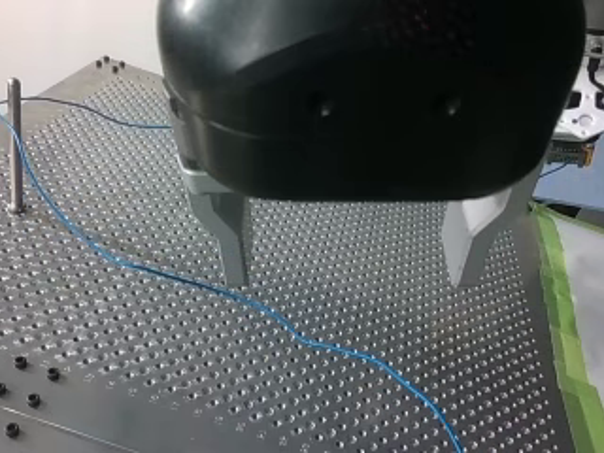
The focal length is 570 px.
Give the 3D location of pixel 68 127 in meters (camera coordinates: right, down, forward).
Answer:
(-0.333, -0.141, 0.832)

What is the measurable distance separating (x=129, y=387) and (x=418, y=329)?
335mm

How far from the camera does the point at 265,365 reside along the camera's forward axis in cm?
56.8

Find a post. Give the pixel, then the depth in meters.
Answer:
(14, 151), 0.616 meters

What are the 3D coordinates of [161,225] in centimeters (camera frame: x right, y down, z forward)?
(-17.3, -0.1, 70.7)

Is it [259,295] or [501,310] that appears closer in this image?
[259,295]

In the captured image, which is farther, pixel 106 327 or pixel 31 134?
pixel 31 134

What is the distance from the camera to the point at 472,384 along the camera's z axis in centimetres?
62.2

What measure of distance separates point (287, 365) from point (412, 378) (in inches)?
5.40

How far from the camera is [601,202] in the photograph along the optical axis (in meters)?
1.041

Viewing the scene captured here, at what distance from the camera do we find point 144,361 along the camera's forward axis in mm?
534

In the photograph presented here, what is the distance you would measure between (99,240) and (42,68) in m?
1.159

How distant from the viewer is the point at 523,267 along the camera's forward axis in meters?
0.852

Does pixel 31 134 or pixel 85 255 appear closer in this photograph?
pixel 85 255

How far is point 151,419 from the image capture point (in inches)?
19.17

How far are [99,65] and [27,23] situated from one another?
0.676 meters

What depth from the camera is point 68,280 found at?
59.2 centimetres

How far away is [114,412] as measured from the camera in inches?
19.03
